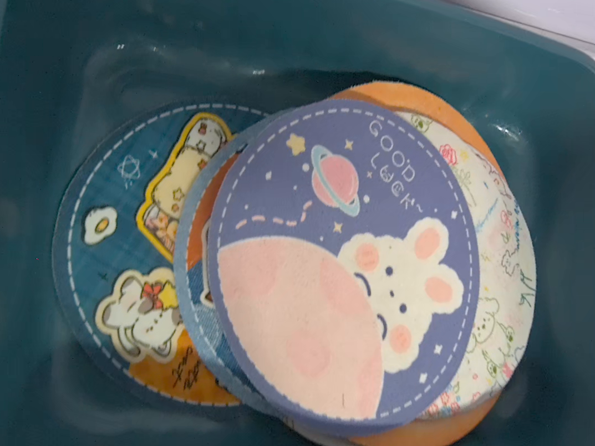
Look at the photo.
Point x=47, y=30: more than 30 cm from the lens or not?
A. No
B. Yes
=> A. No
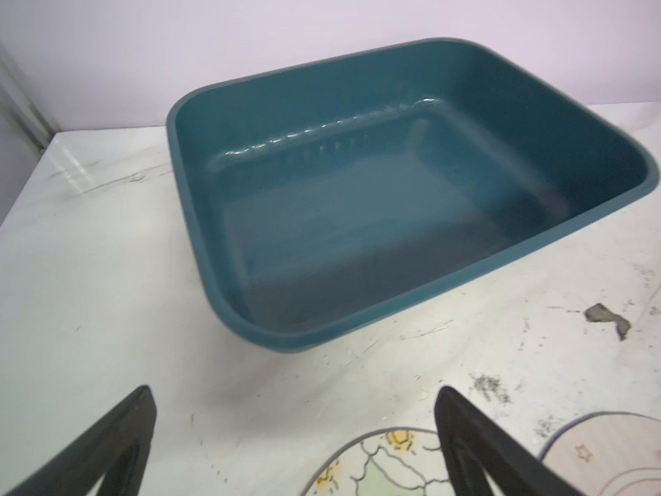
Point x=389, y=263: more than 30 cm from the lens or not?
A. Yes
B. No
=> B. No
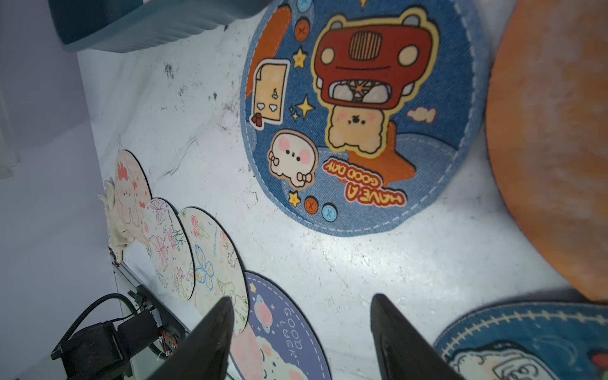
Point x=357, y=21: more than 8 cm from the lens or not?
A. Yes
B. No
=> A. Yes
